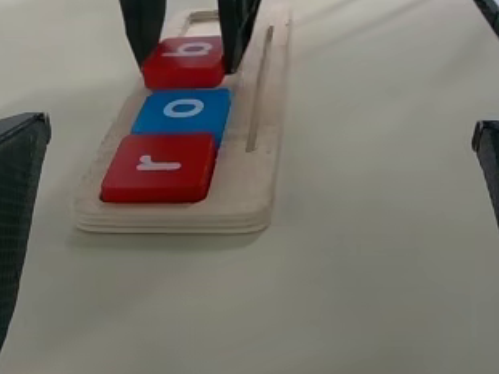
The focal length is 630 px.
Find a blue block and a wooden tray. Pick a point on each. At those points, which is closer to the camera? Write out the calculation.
Blue block: pixel (191, 111), depth ≈ 21.5 cm
Wooden tray: pixel (238, 204), depth ≈ 17.5 cm
Depths: 17.5 < 21.5
Closer to the camera: wooden tray
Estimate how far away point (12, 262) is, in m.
0.084
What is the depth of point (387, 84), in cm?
23.8
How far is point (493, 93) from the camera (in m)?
0.227
